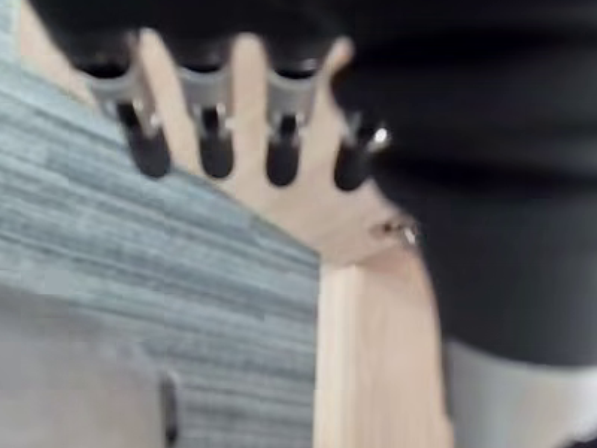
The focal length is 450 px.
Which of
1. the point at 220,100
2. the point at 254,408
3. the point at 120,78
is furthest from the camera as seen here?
the point at 254,408

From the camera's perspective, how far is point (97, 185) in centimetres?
48.1

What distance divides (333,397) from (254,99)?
0.351 meters

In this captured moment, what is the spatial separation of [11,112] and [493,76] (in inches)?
20.52

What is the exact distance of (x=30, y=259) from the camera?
41.4 cm

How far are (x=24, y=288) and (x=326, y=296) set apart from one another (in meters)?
0.357

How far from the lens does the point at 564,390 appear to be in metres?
0.049

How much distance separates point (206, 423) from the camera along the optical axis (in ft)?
1.501

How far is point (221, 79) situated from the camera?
0.128 meters

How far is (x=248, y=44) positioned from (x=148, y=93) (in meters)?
0.234

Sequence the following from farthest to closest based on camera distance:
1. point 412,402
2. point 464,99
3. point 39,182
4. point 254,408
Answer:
point 412,402
point 254,408
point 39,182
point 464,99

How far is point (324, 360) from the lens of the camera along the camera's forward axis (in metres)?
0.565

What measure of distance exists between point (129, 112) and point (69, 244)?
358 mm

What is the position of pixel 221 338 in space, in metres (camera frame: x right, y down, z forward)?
(-0.090, 0.130, 0.505)

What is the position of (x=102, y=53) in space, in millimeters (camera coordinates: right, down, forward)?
(-42, -36, 99)

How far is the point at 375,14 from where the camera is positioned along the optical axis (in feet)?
0.167

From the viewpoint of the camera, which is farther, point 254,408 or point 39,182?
point 254,408

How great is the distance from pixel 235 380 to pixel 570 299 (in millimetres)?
491

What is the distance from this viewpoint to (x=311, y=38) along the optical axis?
7.1 centimetres

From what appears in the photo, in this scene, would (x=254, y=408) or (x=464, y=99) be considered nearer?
(x=464, y=99)

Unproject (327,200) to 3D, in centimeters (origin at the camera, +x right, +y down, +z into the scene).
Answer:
(2.9, -2.4, 48.2)

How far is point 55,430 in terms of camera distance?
8.0 centimetres

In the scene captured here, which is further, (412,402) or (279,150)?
(412,402)
